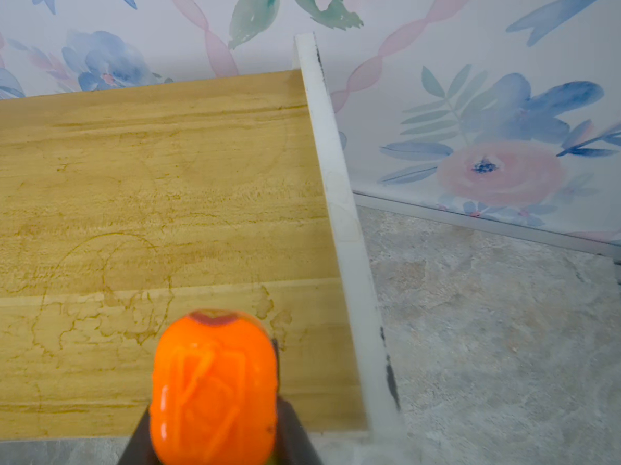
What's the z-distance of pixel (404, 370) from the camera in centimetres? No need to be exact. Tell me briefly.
Roughly 50cm from the viewpoint.
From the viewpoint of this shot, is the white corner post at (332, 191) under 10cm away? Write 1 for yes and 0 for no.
0
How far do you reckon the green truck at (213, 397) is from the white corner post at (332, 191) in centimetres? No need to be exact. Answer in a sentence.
I get 12cm.
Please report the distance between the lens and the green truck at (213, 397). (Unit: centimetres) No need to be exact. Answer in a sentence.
That's 6cm.
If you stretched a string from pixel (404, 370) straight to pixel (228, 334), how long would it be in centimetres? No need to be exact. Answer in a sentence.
My estimate is 47cm.
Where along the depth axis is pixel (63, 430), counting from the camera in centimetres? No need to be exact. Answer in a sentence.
That's 13cm.
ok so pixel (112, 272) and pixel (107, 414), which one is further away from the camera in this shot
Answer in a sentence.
Pixel (112, 272) is further away.
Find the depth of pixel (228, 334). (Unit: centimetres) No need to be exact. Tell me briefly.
Maybe 7cm.
